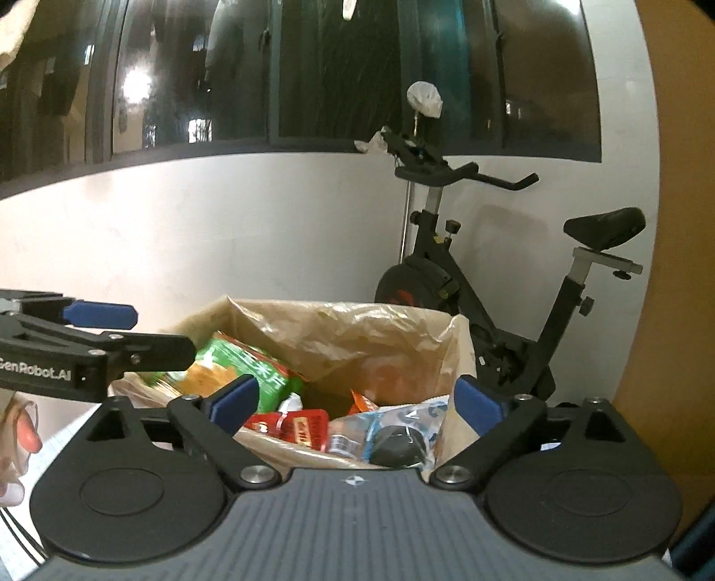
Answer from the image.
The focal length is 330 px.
Where along the depth axis is the spot at pixel x=274, y=391, counting from the camera in mm? Number only.
Answer:
303
How far is the spot at pixel x=455, y=179 from me, looking through this camera in mm? Number only.
Answer:
931
What's the distance between the spot at pixel x=441, y=68 and the spot at pixel x=455, y=179 in mm? Number only.
Answer:
798
More than 490 millimetres between the camera and the spot at pixel x=296, y=153? (yes/no)
Answer:
yes
Estimate the distance between the camera and the spot at pixel x=441, y=68. Use mm. Number only.
Answer:
1263
Which sits closer to the camera, the spot at pixel x=284, y=529 or the spot at pixel x=255, y=35, in this frame?
Answer:
spot at pixel x=284, y=529
Depth reading at the spot at pixel x=537, y=234 in mm? Number only.
Answer:
997
